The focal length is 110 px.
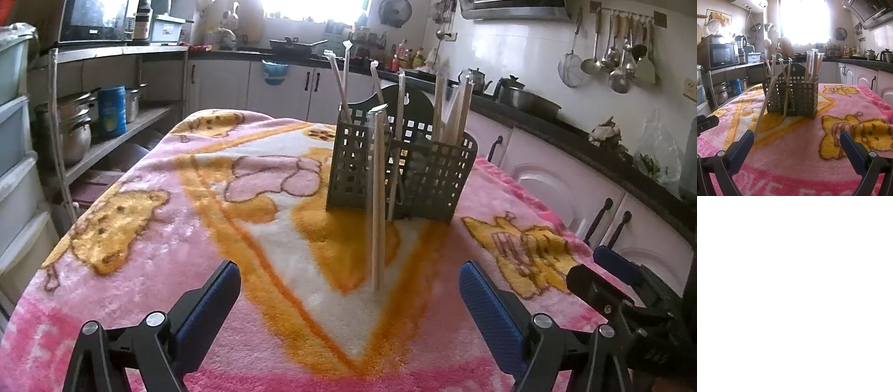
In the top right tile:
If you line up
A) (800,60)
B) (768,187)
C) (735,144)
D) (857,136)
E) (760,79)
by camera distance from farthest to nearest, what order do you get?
(760,79) > (800,60) > (857,136) > (768,187) > (735,144)

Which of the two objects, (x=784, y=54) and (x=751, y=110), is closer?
(x=751, y=110)

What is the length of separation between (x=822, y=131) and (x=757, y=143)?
16.5 centimetres

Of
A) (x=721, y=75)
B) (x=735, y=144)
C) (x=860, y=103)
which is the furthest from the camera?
(x=721, y=75)

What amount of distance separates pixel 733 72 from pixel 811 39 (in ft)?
5.708

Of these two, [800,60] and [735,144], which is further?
[800,60]

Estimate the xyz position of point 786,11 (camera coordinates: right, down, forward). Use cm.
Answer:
(-23.2, -211.8, 194.5)

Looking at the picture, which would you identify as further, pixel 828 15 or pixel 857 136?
pixel 828 15

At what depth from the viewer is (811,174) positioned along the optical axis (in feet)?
0.471

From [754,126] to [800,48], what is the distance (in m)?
2.201

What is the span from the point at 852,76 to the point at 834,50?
4.039 ft

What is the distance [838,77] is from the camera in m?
1.547

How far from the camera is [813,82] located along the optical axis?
281 millimetres

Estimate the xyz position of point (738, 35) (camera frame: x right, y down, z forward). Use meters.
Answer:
(-0.788, -0.872, 1.137)

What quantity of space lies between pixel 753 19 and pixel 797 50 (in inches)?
49.51

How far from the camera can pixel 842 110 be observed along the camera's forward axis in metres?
0.335

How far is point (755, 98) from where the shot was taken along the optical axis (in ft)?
1.688

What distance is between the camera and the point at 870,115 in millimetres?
279

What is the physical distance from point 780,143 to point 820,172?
4.49 inches

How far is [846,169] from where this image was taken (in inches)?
5.40

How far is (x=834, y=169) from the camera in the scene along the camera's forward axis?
0.471 feet

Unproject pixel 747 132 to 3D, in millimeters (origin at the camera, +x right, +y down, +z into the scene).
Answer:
(-49, 35, 99)

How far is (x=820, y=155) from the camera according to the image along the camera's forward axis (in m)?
0.182
